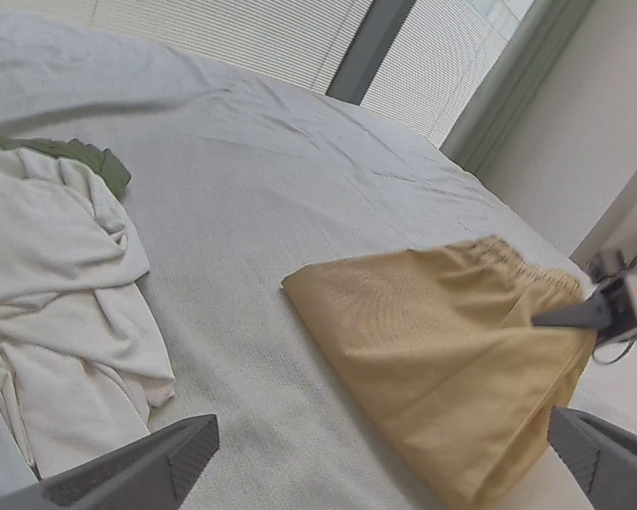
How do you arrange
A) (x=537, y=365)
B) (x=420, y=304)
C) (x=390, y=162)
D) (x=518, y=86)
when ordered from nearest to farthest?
1. (x=537, y=365)
2. (x=420, y=304)
3. (x=390, y=162)
4. (x=518, y=86)

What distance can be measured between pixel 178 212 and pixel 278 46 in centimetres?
113.5

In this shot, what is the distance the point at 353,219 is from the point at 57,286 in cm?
40.2

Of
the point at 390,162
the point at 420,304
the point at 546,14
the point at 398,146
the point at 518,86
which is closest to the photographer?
the point at 420,304

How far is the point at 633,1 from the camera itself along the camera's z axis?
1200mm

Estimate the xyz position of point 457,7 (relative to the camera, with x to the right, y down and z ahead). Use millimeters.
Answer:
(597, -1134, 1310)

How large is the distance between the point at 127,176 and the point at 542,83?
2.181 meters

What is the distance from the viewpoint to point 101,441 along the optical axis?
15.9 centimetres

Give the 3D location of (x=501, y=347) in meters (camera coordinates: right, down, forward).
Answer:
(0.144, 0.075, 0.253)

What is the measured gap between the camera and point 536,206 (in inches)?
70.36

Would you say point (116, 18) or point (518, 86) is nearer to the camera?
point (116, 18)

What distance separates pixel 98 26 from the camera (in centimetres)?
89.1

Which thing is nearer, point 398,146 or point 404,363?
point 404,363

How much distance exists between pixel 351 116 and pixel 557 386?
3.563 feet

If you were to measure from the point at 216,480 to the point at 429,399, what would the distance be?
159mm

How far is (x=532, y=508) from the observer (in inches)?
9.23

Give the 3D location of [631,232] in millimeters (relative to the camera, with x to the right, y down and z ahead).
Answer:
(2024, -135, 1757)

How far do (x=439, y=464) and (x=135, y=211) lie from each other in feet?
1.135

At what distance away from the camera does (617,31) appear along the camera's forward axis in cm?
131.2

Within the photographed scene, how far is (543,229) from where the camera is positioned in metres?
1.764

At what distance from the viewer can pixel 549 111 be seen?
1.674 meters

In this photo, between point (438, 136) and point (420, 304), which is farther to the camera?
point (438, 136)

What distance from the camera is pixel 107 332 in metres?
0.203
